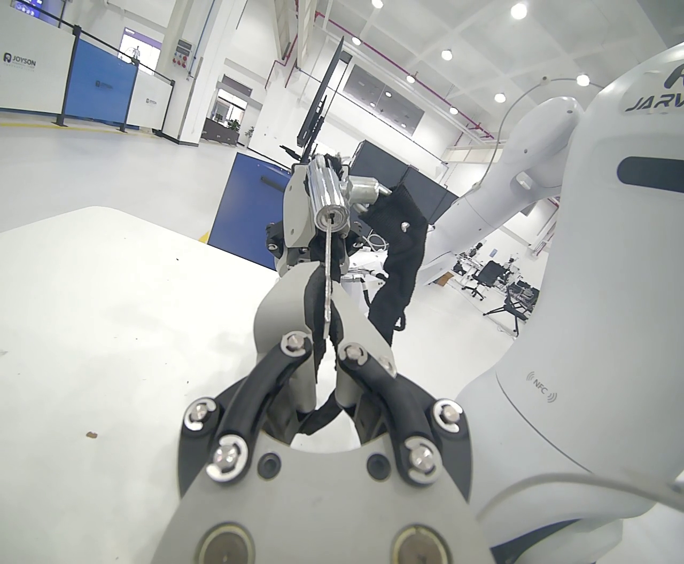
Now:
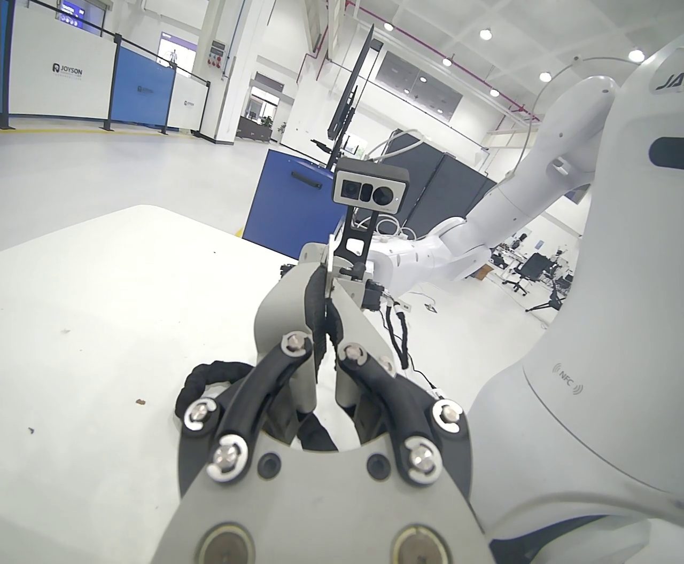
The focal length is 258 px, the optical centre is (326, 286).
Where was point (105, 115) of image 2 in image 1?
[58, 110]
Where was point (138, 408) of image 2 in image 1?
[88, 442]
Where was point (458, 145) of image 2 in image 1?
[420, 158]
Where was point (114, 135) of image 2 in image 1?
[68, 131]
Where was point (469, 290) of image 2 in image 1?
[432, 296]
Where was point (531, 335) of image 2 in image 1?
[490, 337]
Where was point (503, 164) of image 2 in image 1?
[461, 177]
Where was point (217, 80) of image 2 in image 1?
[182, 80]
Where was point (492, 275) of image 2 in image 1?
[452, 282]
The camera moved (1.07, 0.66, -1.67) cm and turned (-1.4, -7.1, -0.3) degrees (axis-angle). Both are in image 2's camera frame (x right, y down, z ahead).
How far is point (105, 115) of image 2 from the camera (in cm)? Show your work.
In image 1: (58, 110)
Lens distortion: too large to triangulate
Depth by eye ≈ 302.0 cm
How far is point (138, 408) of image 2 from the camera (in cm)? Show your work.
In image 1: (88, 442)
Lens distortion: too large to triangulate
Depth by eye ≈ 25.4 cm
